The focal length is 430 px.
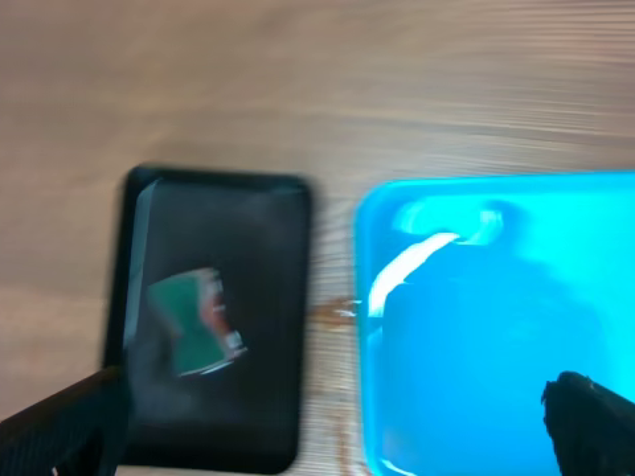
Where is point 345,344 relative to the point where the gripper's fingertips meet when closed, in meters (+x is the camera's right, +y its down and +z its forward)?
(0.024, 0.072, 0.331)

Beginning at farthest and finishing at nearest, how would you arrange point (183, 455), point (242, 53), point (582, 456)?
point (242, 53) > point (183, 455) > point (582, 456)

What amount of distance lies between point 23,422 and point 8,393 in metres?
0.457

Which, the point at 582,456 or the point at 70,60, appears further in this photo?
the point at 70,60

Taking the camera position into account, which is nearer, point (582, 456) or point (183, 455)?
point (582, 456)

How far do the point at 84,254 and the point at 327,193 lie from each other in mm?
252

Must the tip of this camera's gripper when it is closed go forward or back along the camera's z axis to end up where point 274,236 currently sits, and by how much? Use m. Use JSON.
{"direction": "forward", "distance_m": 0.341}

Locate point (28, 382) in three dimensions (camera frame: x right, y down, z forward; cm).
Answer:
(-28.1, 14.1, 43.0)

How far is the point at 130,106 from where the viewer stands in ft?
1.505

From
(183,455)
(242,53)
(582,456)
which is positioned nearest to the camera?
(582,456)

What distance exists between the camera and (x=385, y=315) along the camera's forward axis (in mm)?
427

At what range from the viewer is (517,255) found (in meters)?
0.429

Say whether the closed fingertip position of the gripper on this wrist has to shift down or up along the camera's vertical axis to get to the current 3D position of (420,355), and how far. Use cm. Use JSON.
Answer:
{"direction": "down", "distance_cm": 8.2}

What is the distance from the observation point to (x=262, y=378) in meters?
0.421

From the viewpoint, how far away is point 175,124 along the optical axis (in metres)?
0.455

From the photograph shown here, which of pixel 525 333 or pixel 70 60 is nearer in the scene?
pixel 525 333

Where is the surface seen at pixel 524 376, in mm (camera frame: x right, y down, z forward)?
(207, 138, 416)

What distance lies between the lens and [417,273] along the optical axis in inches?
16.93

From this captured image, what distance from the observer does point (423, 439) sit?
0.414m

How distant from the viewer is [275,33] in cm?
46.4

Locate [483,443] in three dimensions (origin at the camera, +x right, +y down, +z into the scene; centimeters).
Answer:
(16.3, 20.2, 41.1)

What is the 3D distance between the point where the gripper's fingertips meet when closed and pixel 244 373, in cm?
34.9

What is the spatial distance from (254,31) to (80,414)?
0.463 m

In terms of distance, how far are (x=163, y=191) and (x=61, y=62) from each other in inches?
7.16

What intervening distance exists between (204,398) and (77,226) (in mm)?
215

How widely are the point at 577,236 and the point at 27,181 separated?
569 mm

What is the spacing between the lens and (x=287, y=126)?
0.452 metres
